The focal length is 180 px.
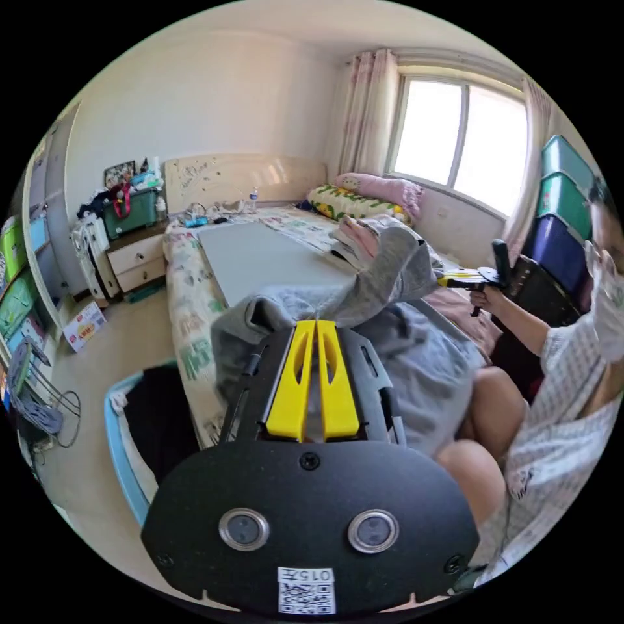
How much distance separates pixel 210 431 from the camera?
0.805 feet

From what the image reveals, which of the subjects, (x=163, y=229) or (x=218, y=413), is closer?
(x=218, y=413)

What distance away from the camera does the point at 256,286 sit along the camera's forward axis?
0.558 meters

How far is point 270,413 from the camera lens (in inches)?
2.58

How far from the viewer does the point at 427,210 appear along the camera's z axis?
143.0cm

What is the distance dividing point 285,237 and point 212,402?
918 millimetres

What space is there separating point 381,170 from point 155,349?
261.9 cm

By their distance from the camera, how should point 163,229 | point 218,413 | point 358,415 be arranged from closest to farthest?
1. point 358,415
2. point 218,413
3. point 163,229

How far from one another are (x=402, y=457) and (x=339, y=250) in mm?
855

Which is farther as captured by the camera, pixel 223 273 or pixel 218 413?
pixel 223 273

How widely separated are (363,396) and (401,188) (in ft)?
5.557

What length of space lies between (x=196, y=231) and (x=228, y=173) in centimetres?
99.1

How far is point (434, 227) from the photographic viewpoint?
4.778 feet

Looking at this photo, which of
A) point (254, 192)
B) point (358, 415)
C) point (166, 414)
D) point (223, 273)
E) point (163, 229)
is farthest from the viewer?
point (254, 192)

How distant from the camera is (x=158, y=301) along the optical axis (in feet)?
3.679

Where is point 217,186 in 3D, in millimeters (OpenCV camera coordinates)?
(-1001, -1336, 1399)

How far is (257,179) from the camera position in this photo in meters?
1.633

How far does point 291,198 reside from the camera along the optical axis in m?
2.026

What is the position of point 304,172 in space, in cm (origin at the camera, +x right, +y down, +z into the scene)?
(-14.9, -191.2, 193.4)

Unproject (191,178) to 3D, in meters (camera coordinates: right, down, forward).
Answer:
(-1.199, -1.347, 1.184)

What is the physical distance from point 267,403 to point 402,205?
171.2cm

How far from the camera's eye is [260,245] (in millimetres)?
842

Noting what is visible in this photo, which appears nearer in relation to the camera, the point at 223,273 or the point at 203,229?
the point at 223,273
